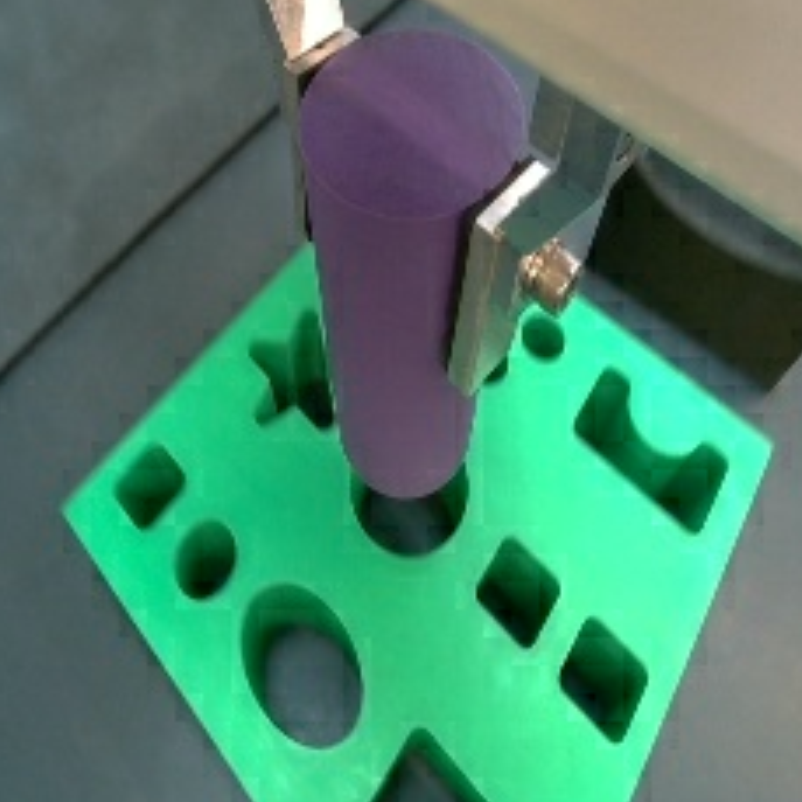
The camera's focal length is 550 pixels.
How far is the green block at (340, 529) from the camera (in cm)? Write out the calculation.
True size ≈ 24.8 cm
Edge pixels: (124, 442), (682, 668)
Apparent size = √((682 - 124)² + (668 - 442)²) = 602 px
Depth = focal length · true size / apparent size = 550 · 24.8 / 602 = 22.7 cm
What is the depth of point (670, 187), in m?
0.373
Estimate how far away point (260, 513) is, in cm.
24.1
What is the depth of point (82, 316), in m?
0.354
